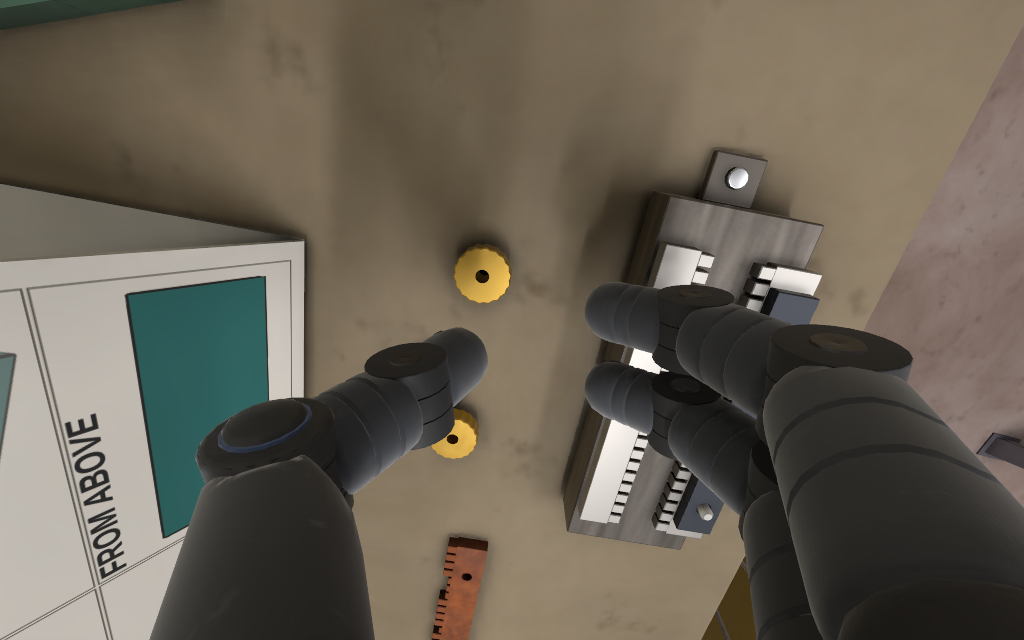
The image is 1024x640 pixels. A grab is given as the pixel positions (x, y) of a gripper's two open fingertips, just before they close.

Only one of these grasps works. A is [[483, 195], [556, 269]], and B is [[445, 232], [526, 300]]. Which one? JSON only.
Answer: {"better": "B", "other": "misses"}

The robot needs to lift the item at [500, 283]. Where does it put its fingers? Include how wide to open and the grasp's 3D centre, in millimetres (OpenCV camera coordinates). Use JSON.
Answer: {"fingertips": [[437, 252], [530, 286]], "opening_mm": 49, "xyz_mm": [-14, -25, 210]}

